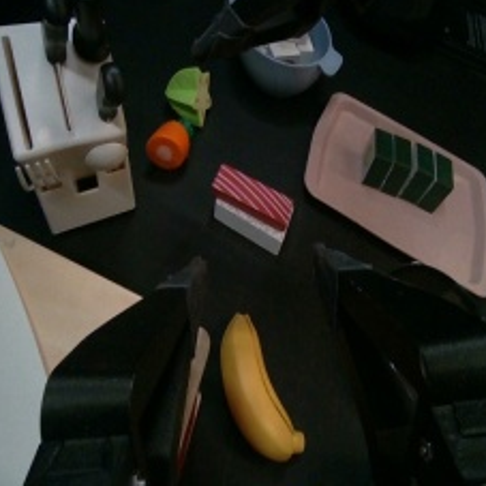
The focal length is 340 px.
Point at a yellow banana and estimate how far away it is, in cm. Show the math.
Pixel: (253, 390)
Opposite edges: (228, 402), (271, 382)
Size in the image = √((271 − 228)² + (402 − 382)²) = 47 px
True size ≈ 3.4 cm
Distance from the camera = focal length × true size / size in the image = 340 × 3.4 / 47 = 24.6 cm
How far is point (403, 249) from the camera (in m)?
0.359
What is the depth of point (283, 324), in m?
0.306
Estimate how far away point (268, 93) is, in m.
0.428
